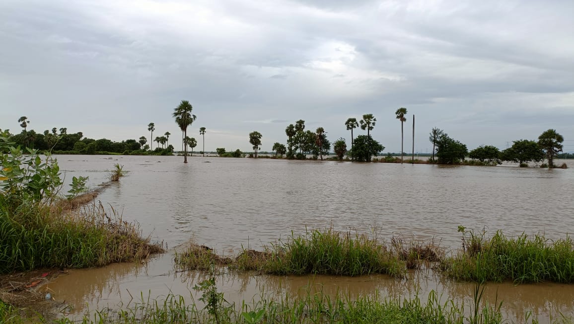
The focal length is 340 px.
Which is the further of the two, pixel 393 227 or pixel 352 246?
pixel 393 227

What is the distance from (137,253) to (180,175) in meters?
29.2

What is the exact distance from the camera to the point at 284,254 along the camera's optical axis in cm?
624

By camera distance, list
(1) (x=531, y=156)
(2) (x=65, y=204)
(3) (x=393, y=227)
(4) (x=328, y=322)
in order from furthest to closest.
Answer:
(1) (x=531, y=156) → (3) (x=393, y=227) → (2) (x=65, y=204) → (4) (x=328, y=322)

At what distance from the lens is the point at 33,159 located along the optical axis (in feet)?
19.8

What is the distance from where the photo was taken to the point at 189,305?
14.9ft

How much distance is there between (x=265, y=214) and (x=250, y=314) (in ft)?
31.1

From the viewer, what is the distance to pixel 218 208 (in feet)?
45.4

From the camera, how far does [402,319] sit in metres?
3.64

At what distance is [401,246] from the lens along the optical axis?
22.9 feet

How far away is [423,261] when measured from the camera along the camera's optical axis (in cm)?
653

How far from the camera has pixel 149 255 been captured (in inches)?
269

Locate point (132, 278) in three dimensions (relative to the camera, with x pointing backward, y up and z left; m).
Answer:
(-5.61, -1.91, 2.55)

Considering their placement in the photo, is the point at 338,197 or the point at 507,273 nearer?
the point at 507,273

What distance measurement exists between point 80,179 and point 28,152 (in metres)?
1.09

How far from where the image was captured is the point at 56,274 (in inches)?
213

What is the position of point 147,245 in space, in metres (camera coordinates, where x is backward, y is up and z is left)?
(-7.02, -1.73, 2.88)

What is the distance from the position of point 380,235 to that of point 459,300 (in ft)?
15.0

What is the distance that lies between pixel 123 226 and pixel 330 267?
4757 mm

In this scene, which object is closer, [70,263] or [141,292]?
[141,292]

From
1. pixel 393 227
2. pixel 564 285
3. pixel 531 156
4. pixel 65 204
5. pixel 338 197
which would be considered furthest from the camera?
pixel 531 156

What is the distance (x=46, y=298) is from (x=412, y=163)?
78016mm

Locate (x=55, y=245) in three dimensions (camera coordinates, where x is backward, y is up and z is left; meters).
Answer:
(-5.75, -1.41, 3.93)
